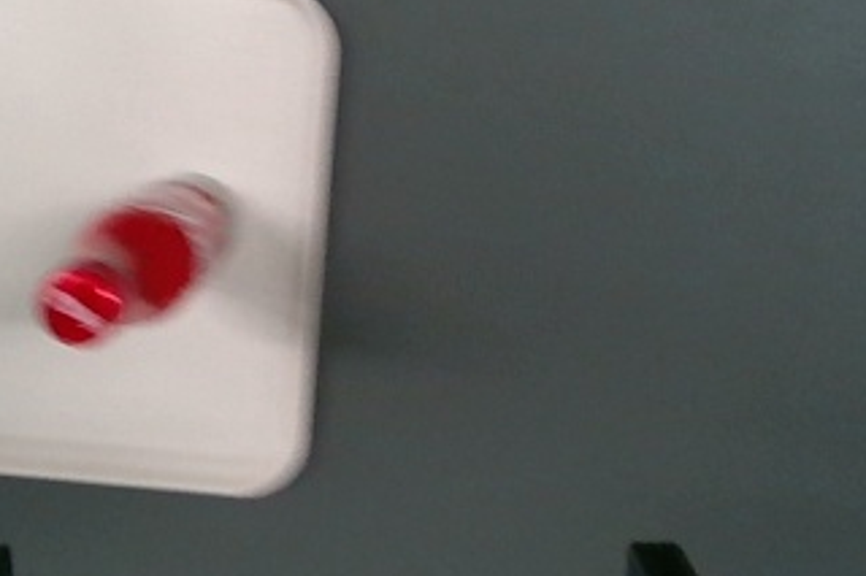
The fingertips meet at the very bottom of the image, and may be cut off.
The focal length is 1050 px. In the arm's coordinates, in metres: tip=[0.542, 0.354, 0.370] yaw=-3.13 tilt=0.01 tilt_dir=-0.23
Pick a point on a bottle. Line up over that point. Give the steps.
Bottle: at (128, 269)
Going straight down, the gripper lands at: (367, 216)
Error right in the image ≈ -0.086 m
Error up in the image ≈ 0.001 m
Image right, in the arm's axes = (cos(yaw), sin(yaw)) = (cos(-3.13), sin(-3.13)) = (-1.000, -0.012)
Image up, in the arm's axes = (-sin(yaw), cos(yaw)) = (0.012, -1.000)
Move = error right × image right + error up × image up = -0.086 × (-1.000, -0.012) + 0.001 × (0.012, -1.000) = (0.086, 0.000) m
Goal = tip + move = (0.542, 0.354) + (0.086, 0.000) = (0.628, 0.354) m
Length of the move = √(0.086² + 0.000²) = 0.086 m
Lined up to begin with (within 0.02 m)? 0.086 ≥ 0.02, so no
